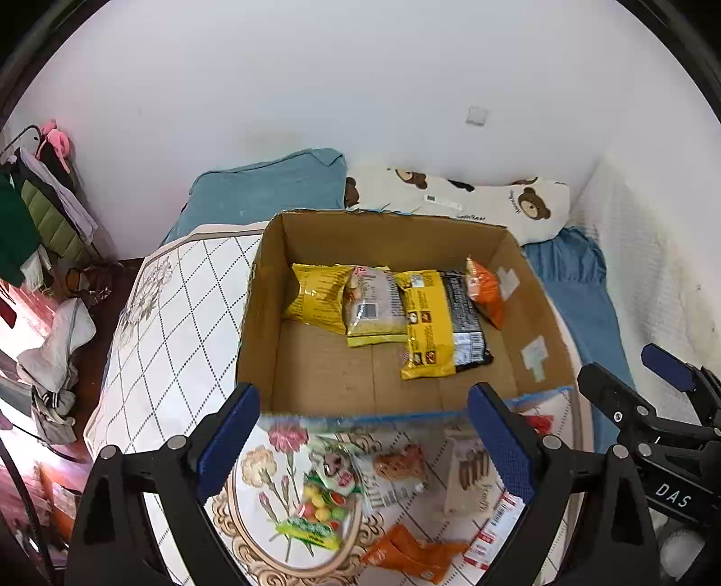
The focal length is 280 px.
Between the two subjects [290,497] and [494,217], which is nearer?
[290,497]

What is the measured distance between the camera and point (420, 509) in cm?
24.6

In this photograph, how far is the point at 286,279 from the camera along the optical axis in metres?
0.36

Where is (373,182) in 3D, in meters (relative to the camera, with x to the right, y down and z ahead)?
(0.057, -0.601, 1.271)

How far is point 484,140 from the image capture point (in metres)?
1.04

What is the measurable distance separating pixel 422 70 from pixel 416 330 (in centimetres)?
110.8

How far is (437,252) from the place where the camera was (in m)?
0.38

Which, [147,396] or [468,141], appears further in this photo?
[468,141]

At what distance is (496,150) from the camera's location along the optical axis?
106.7 cm

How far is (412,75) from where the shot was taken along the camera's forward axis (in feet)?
2.73

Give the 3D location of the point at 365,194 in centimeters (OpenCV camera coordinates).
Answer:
(1.7, -52.7, 124.8)

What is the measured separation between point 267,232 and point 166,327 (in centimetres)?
21.5

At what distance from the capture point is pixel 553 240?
108.9 centimetres

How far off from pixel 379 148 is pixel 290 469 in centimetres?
132.4

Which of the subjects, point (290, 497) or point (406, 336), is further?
point (406, 336)

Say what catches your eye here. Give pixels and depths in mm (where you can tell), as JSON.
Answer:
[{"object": "orange bag", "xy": [485, 293], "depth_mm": 346}, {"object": "open cardboard box", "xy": [258, 315], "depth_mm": 265}, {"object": "clothes rack", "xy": [41, 207]}, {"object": "yellow bag", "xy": [315, 298], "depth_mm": 328}, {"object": "yellow-and-black pack", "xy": [437, 324], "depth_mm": 327}, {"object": "fruit-candy bag", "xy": [320, 500], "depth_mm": 246}]

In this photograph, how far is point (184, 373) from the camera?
0.983ft

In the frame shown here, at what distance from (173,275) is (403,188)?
1.11m
